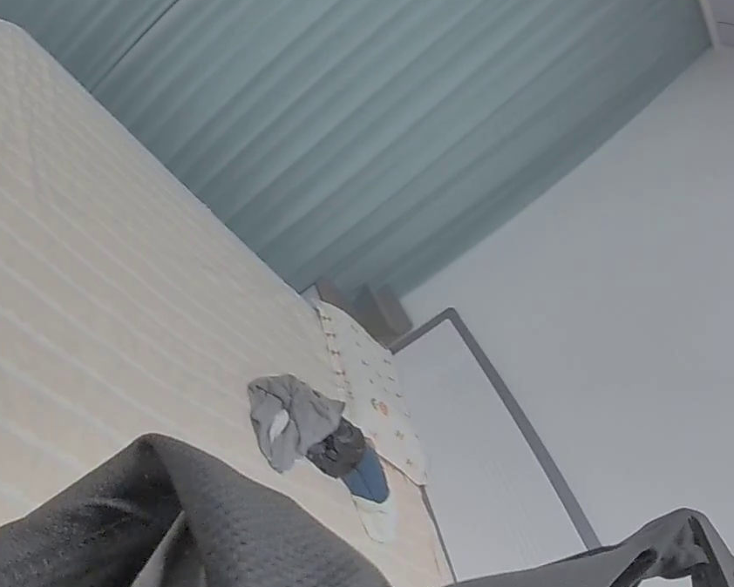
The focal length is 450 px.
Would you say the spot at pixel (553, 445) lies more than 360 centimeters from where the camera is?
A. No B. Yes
A
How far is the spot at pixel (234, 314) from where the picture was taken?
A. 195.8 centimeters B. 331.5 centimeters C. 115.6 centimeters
C
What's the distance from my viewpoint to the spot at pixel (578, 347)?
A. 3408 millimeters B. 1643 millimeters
B
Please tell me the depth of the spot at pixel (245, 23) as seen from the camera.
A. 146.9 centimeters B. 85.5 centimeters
A
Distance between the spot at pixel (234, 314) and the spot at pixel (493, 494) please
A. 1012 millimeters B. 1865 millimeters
A
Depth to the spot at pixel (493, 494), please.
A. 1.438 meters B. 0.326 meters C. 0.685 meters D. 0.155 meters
A
